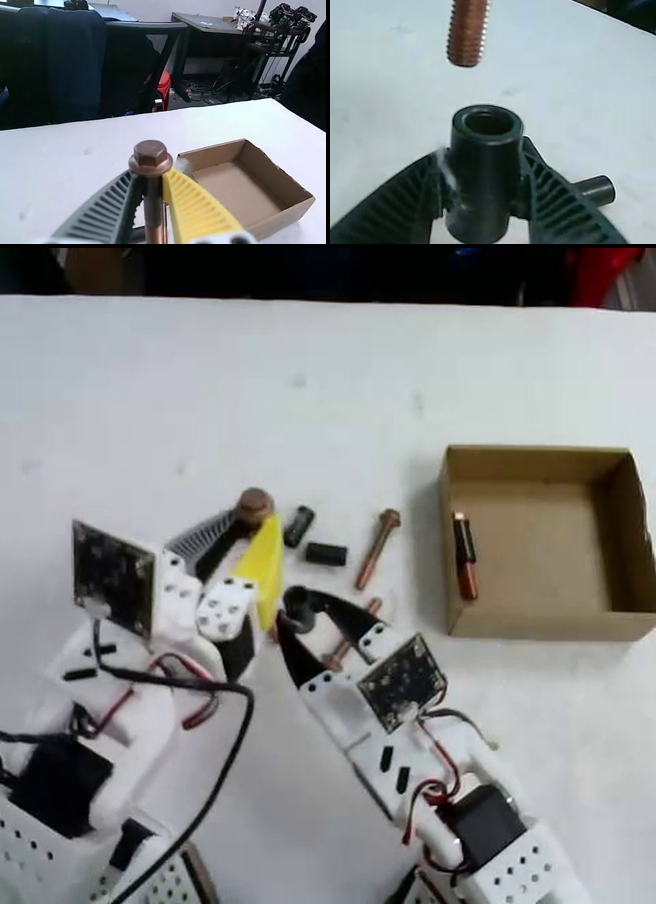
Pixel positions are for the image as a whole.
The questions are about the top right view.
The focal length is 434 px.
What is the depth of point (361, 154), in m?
0.27
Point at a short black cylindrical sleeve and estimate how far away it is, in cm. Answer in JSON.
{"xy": [484, 158], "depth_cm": 11.2}
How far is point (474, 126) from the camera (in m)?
0.12
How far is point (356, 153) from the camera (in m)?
0.27
